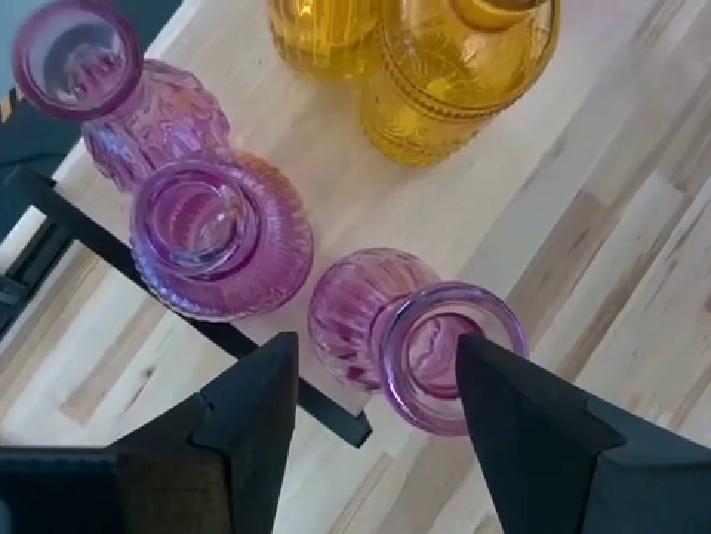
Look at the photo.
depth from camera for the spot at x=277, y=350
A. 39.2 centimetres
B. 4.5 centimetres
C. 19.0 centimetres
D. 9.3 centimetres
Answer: D
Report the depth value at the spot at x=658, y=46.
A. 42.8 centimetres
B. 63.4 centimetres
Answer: A
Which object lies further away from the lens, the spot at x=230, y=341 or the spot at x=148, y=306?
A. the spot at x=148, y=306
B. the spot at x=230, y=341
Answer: A
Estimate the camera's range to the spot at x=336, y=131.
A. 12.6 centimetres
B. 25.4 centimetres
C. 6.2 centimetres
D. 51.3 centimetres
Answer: B
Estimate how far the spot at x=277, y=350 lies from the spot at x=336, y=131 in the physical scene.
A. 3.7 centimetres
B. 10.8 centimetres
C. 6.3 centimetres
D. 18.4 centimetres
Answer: D
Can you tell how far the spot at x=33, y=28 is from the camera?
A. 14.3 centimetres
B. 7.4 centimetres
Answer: A
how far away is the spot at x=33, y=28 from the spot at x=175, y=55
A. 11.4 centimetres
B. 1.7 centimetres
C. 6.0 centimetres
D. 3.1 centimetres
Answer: A
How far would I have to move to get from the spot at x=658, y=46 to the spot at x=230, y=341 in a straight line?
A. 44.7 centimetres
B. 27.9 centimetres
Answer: A
